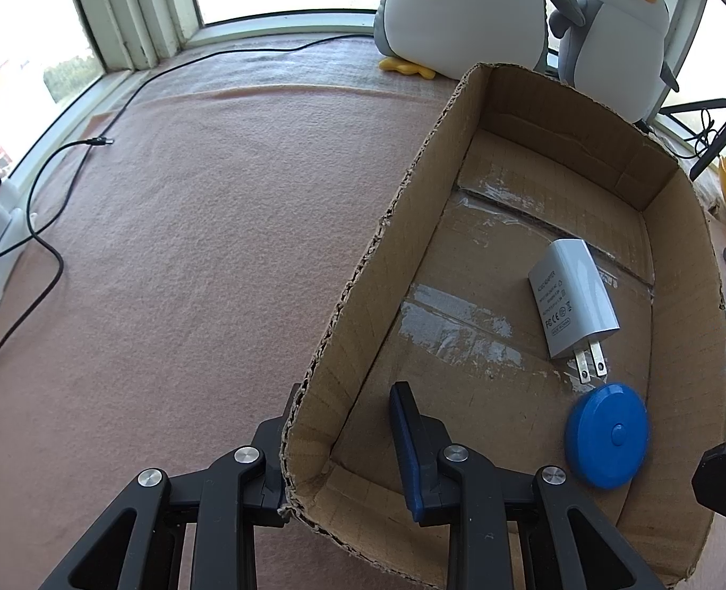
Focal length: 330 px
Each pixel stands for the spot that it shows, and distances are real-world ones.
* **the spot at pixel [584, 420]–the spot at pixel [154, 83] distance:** 518mm
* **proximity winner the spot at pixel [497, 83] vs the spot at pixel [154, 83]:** The spot at pixel [497, 83]
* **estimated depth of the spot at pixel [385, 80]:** 260mm
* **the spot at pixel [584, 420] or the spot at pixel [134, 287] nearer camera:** The spot at pixel [584, 420]
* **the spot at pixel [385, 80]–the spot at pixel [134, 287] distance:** 271mm
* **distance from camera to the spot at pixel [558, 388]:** 130mm
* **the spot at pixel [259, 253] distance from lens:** 167mm
